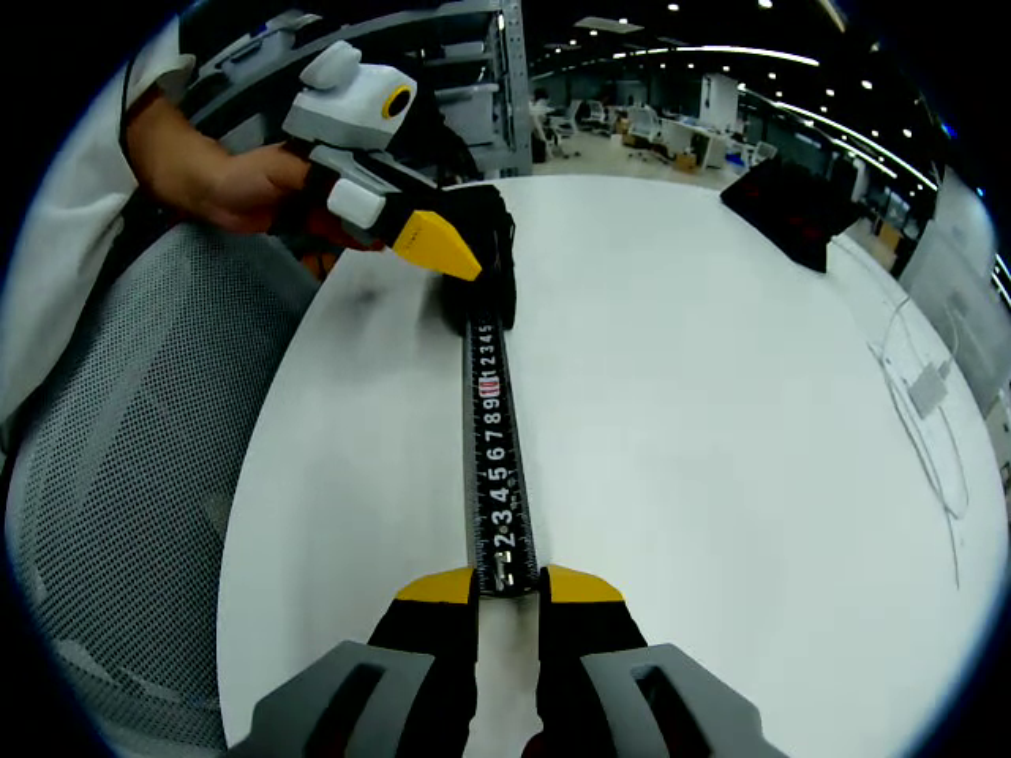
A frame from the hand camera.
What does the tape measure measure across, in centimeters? 2.2 cm
